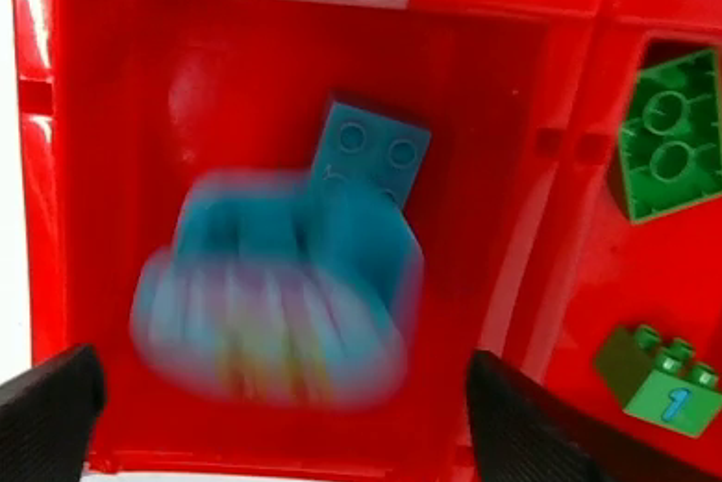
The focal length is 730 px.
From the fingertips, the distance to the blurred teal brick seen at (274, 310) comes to 2.6 cm.
